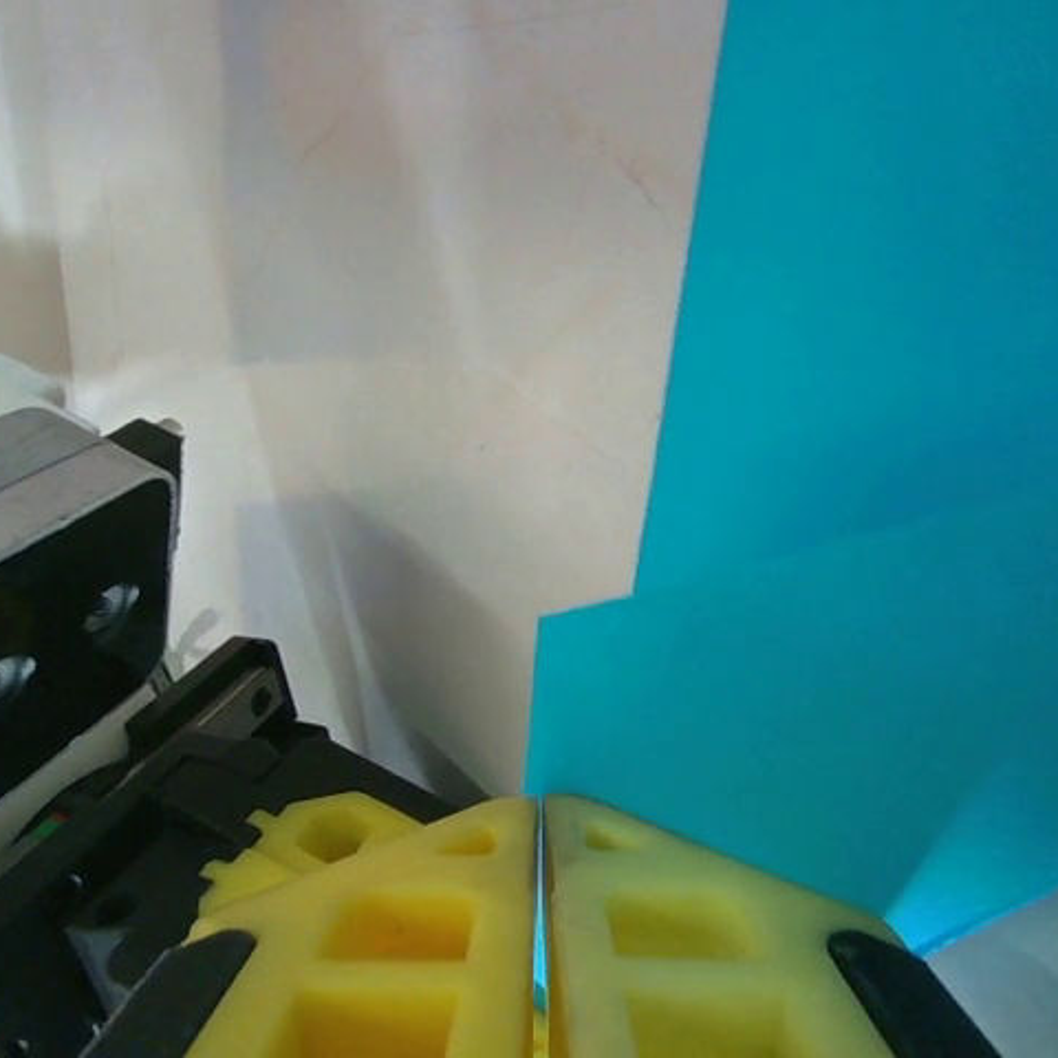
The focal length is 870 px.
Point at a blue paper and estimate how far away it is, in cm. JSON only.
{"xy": [922, 721], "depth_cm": 6.5}
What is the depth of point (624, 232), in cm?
10.8
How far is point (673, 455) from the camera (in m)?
0.10
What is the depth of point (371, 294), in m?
0.17
